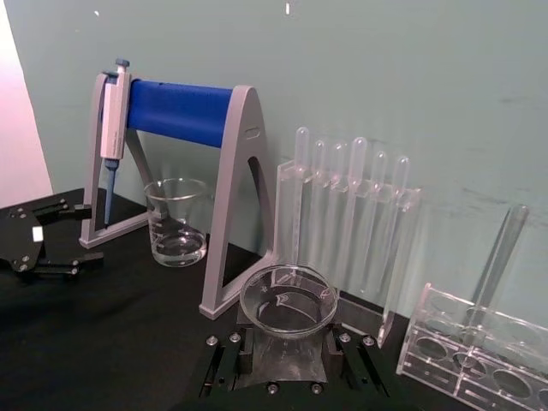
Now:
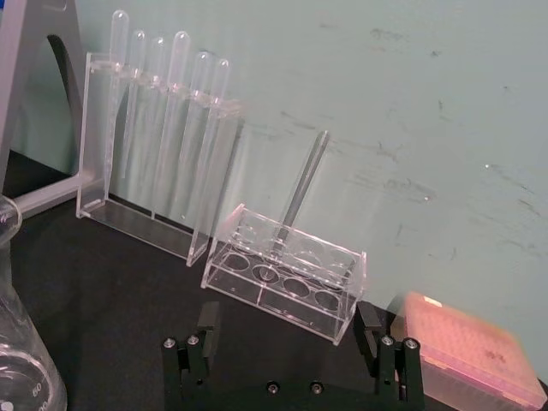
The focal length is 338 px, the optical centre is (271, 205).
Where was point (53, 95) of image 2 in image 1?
[245, 192]
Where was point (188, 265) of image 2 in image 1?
[379, 346]
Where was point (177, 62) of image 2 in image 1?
[356, 163]
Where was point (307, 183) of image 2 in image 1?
[505, 260]
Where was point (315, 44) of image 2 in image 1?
[498, 118]
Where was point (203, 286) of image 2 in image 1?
[398, 373]
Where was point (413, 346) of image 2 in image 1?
on the gripper
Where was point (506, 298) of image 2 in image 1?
out of view
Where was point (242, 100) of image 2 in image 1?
[418, 182]
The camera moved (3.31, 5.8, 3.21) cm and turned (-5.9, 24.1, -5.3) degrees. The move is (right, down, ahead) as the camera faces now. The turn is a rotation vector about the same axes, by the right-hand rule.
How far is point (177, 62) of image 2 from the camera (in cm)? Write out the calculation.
Same point in image 1: (356, 163)
Lens distortion: small
Without the rotation = (356, 163) rotated by (5.9, -24.1, 5.3) degrees = (217, 129)
Shift in y = 129 − 62 = 67 px
Pixels from centre = 129 − 205 = -76 px
Depth = (focal length × move down − pixels from centre × move ahead) ÷ shift = (338 × 5.8 − (-76) × 3.21) ÷ 67 = (1960.4 − (-243.96)) ÷ 67 = 2204.36 ÷ 67 = 32.9 cm
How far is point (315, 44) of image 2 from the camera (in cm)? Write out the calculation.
Same point in image 1: (498, 118)
Lens distortion: small
Without the rotation = (498, 118) rotated by (5.9, -24.1, 5.3) degrees = (340, 110)
Shift in y = 110 − 44 = 66 px
Pixels from centre = 110 − 205 = -95 px
Depth = (focal length × move down − pixels from centre × move ahead) ÷ shift = (338 × 5.8 − (-95) × 3.21) ÷ 66 = (1960.4 − (-304.95)) ÷ 66 = 2265.35 ÷ 66 = 34.3 cm
